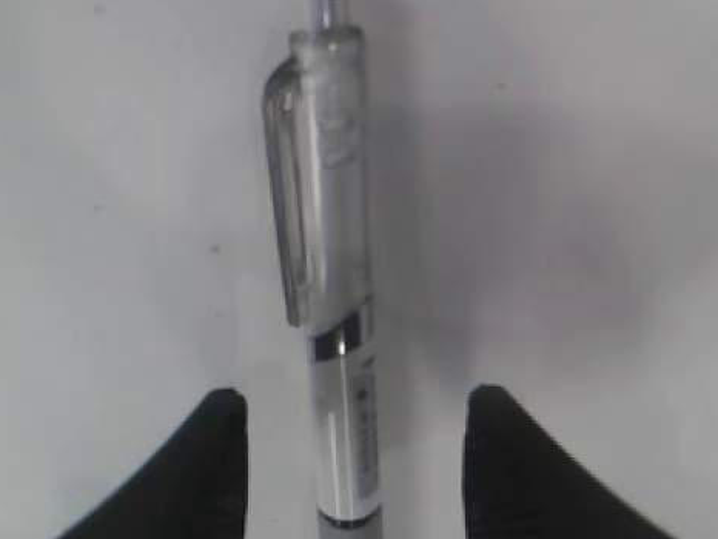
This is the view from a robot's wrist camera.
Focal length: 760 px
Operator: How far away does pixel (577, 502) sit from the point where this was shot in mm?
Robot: 85 mm
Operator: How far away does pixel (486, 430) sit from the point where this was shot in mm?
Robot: 104 mm
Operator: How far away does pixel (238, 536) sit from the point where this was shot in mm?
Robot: 111 mm
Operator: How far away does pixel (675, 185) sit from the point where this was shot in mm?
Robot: 121 mm
